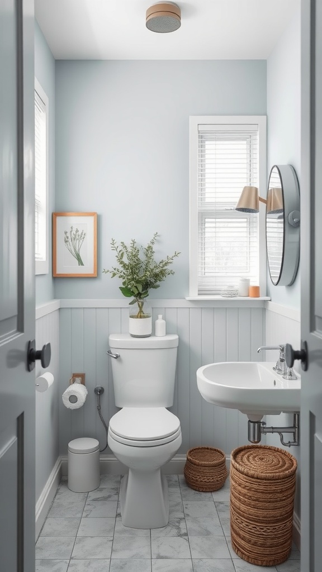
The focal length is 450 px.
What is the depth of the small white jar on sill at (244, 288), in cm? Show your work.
Edge pixels: (244, 277), (242, 297)
True size: about 12.1 cm
Size in pixels = sqrt((244 - 242)^2 + (297 - 277)^2) = 20 px
Depth = focal length * true size / size in pixels = 450 * 12.1 / 20 = 272.2 cm
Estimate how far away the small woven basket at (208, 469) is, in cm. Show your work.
Edge pixels: (206, 446), (206, 492)
True size: about 27.3 cm
Size in pixels = 492 - 446 = 46 px
Depth = focal length * true size / size in pixels = 450 * 27.3 / 46 = 267.1 cm
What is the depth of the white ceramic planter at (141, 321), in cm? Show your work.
Edge pixels: (141, 299), (140, 337)
True size: about 23.2 cm
Size in pixels = sqrt((141 - 140)^2 + (337 - 299)^2) = 38 px
Depth = focal length * true size / size in pixels = 450 * 23.2 / 38 = 274.7 cm
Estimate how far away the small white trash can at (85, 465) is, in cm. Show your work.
Edge pixels: (84, 437), (83, 492)
True size: about 32.8 cm
Size in pixels = sqrt((84 - 83)^2 + (492 - 437)^2) = 55 px
Depth = focal length * true size / size in pixels = 450 * 32.8 / 55 = 268.4 cm
